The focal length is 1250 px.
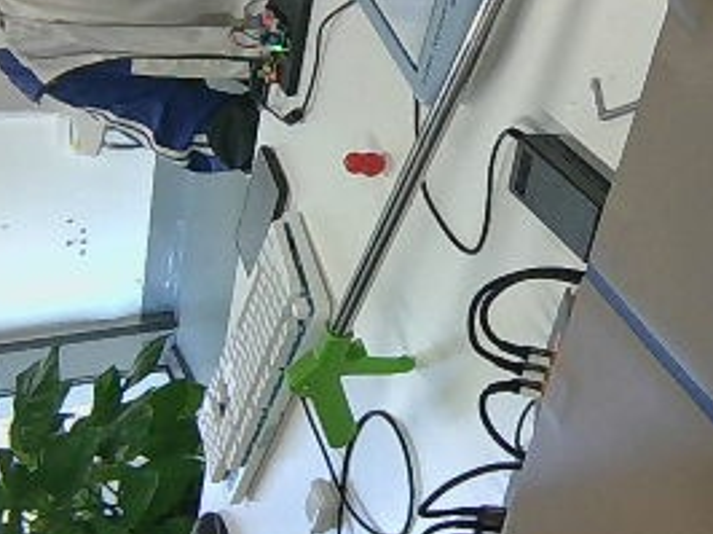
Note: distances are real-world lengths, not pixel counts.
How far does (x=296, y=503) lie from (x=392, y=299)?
0.375 meters

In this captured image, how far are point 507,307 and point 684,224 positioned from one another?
0.971 feet

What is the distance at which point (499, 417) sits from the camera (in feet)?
3.011

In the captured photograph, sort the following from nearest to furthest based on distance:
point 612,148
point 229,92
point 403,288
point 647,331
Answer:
point 647,331 < point 612,148 < point 403,288 < point 229,92

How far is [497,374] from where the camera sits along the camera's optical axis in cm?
99.2

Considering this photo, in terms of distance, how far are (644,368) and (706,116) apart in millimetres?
155

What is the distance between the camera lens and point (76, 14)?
157.7 centimetres

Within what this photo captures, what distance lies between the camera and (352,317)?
1.057m

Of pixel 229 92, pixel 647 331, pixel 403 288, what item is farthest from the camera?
pixel 229 92

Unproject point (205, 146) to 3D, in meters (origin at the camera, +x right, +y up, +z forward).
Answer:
(-0.210, 0.170, 1.777)

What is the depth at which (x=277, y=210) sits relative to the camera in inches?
53.99

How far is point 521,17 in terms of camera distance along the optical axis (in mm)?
901

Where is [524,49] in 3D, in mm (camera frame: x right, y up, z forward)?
(122, 159, 902)

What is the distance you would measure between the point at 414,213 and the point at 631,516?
0.434m

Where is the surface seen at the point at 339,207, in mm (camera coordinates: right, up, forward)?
(-17, 58, 1232)

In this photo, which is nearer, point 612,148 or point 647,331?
point 647,331

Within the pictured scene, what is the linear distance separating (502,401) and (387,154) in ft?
0.979

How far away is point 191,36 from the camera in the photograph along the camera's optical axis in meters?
1.612

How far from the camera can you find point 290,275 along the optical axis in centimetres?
129.6

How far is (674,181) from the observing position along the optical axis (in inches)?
25.68

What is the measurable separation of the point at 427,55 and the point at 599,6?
0.192 metres

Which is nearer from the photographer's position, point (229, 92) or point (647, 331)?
point (647, 331)
